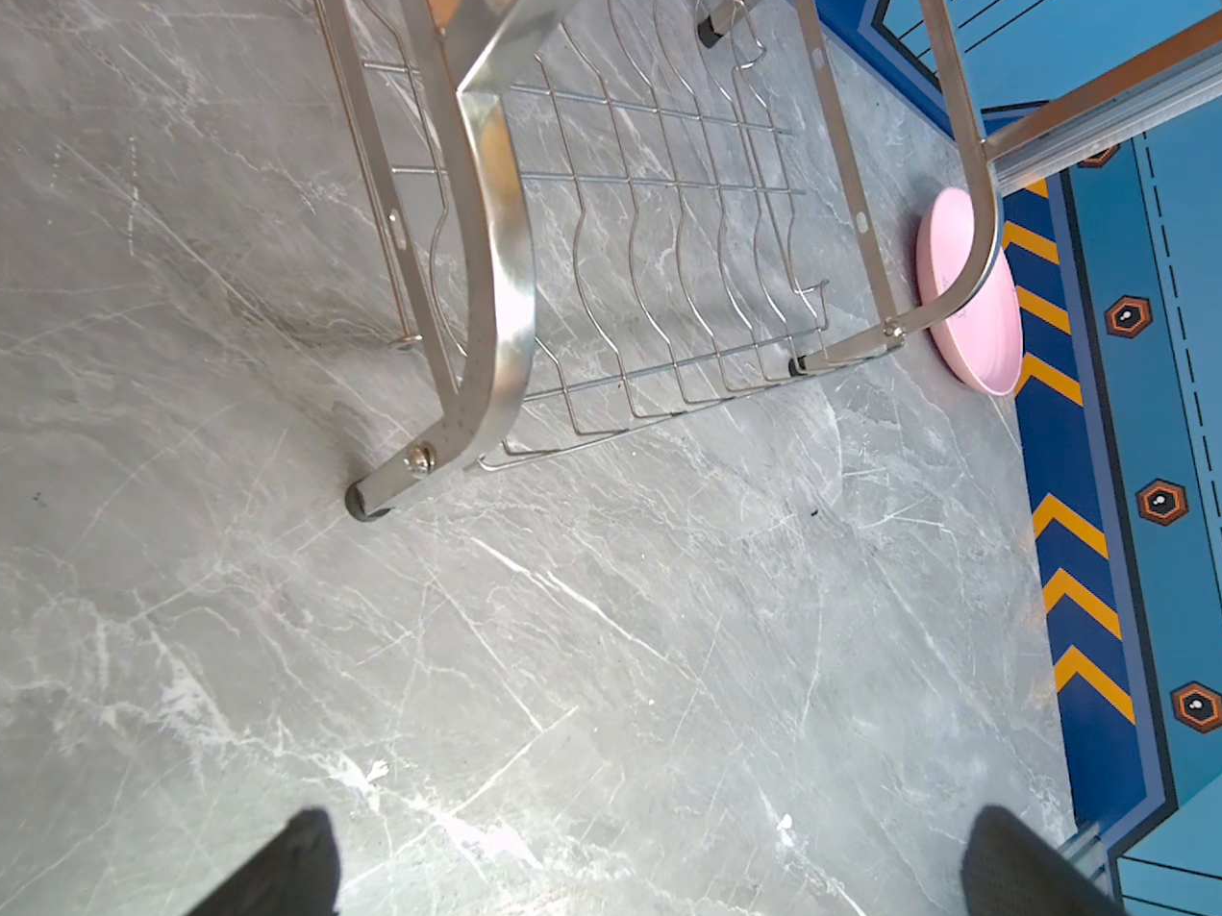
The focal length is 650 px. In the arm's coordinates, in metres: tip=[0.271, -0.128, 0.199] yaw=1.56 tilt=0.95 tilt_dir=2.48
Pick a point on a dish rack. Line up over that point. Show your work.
Dish rack: at (612, 245)
Spot straight below the gripper: (307, 732)
Offset right in the image ≈ 0.129 m
Offset up in the image ≈ 0.234 m
Image right, in the arm's axes = (cos(yaw), sin(yaw)) = (cos(1.56), sin(1.56)) = (0.011, 1.000)
Image up, in the arm's axes = (-sin(yaw), cos(yaw)) = (-1.000, 0.011)
Move = offset right × image right + offset up × image up = 0.129 × (0.011, 1.000) + 0.234 × (-1.000, 0.011) = (-0.233, 0.132) m
New position = tip + move = (0.271, -0.128) + (-0.233, 0.132) = (0.038, 0.004) m
Length of the move = √((-0.233)² + 0.132²) = 0.268 m
Already lined up (within 0.02 m)? 0.268 ≥ 0.02, so no
